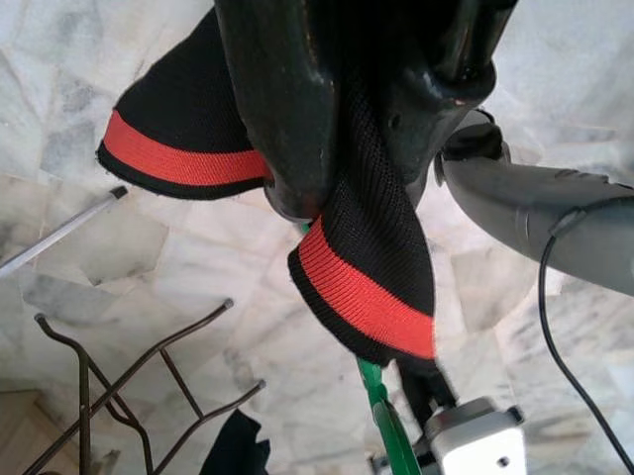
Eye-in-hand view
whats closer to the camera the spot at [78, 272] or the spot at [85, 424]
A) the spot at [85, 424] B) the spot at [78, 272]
A

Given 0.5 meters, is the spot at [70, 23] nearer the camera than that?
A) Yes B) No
B

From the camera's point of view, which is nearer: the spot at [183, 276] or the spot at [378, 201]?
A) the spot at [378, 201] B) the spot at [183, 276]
A

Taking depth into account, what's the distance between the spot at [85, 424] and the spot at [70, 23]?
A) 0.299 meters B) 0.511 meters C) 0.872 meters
C

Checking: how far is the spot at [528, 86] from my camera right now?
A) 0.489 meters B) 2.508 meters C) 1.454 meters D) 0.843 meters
D

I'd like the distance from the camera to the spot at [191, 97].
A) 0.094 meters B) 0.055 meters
A

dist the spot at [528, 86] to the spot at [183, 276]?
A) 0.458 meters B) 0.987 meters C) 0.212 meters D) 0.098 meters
B

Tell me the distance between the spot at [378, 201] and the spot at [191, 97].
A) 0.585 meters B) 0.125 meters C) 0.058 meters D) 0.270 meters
C

